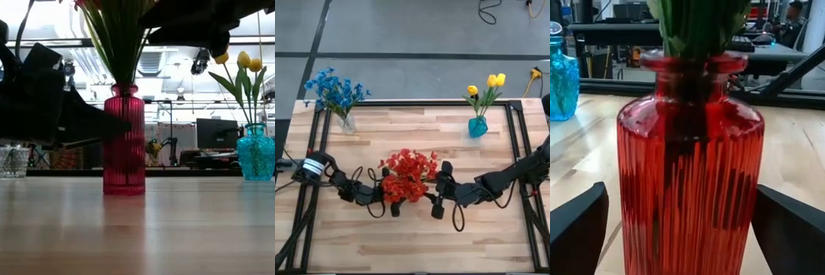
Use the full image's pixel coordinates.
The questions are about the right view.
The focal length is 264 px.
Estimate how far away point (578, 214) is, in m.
0.08
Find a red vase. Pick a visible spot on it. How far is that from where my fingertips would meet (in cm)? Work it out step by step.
Where the fingertips would meet: pixel (679, 194), depth: about 11.0 cm
Red vase: pixel (689, 186), depth: about 7.7 cm
Forward = object depth - fingertip depth = 7.7 - 11.0 = -3.3 cm
Right of the fingertips: about 0.0 cm
Down from the fingertips: about -0.8 cm
Straight-line distance = sqrt(forward^2 + right^2 + down^2) = sqrt((-3.3)^2 + 0.0^2 + (-0.8)^2) = 3.4 cm
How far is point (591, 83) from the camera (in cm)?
63.3
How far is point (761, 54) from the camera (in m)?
0.79
